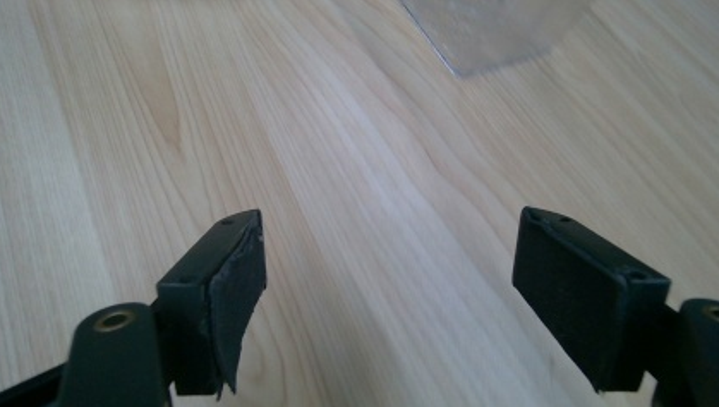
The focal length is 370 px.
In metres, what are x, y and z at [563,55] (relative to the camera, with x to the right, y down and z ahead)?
(0.131, -0.095, 0.239)

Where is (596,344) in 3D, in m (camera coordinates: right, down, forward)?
(0.046, 0.027, 0.072)

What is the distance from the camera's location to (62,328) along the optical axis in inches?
5.15

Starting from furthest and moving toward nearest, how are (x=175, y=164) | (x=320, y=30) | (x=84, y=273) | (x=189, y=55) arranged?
(x=320, y=30), (x=189, y=55), (x=175, y=164), (x=84, y=273)

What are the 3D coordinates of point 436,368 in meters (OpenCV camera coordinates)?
(0.030, 0.065, 0.146)

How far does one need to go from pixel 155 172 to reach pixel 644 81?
29.2 cm

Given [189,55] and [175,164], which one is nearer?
[175,164]

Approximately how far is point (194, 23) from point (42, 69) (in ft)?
0.243

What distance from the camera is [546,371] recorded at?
0.152 metres

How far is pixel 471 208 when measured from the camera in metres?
0.179

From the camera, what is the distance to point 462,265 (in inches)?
6.54

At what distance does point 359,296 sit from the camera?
15.3cm

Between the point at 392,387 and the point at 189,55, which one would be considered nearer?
the point at 392,387

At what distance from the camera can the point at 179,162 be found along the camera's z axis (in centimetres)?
16.5

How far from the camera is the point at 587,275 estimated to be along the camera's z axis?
73 millimetres

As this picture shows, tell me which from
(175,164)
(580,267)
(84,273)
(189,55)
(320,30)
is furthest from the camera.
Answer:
(320,30)

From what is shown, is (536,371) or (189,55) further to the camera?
(189,55)

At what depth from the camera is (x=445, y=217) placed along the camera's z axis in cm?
17.5

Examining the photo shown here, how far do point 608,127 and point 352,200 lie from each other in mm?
161

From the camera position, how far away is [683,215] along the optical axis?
19.8 cm

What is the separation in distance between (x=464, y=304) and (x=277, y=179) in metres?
0.099

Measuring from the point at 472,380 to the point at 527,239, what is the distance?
0.266ft

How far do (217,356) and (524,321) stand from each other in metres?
0.136
